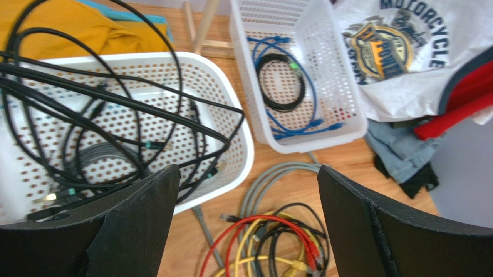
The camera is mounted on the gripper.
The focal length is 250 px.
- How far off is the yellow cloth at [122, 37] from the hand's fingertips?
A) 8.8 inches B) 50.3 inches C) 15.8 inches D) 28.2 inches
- C
